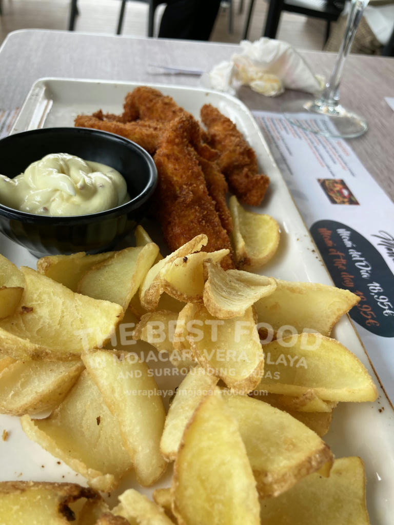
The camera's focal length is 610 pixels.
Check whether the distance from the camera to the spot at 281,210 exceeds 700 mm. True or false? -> false
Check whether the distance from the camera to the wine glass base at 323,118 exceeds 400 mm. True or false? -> true
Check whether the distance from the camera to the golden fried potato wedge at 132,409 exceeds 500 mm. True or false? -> false
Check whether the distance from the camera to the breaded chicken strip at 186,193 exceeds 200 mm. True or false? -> true
